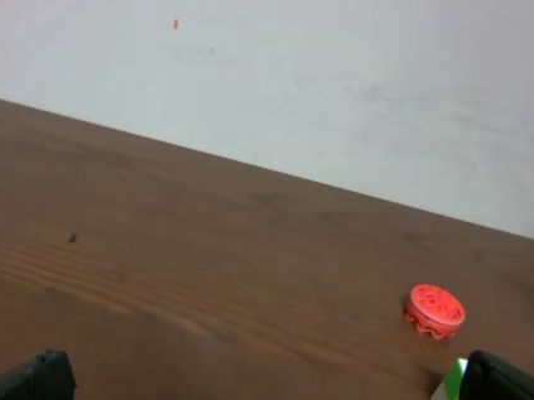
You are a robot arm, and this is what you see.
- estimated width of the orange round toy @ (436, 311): 47 millimeters
